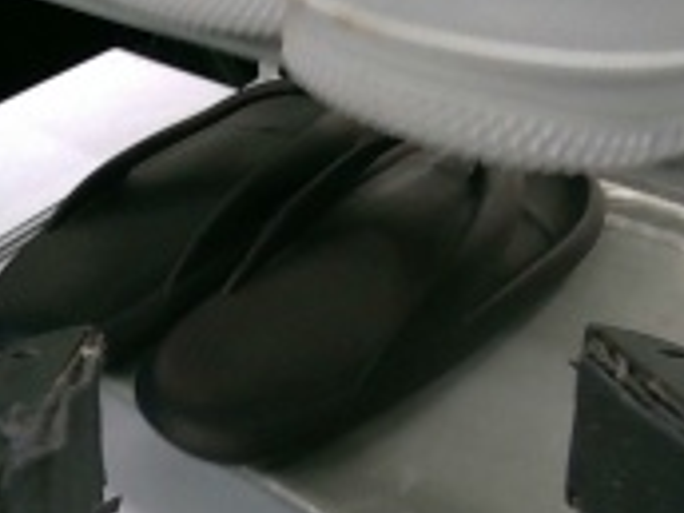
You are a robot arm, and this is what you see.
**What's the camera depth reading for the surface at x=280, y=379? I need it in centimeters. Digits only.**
33.2

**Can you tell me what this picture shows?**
A pair of dark flip-flop style sandals sits on a greyish surface, with a pale, ridged object above them and dark gripper tips at the lower corners.

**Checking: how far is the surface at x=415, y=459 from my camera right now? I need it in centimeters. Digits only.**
33.9

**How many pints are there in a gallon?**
There are eight pints in a gallon.

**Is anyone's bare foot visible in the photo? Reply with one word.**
No

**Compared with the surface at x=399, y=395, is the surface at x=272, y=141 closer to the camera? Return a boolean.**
false

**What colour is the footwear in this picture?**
The footwear is black.

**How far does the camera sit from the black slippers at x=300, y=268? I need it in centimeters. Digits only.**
38.6

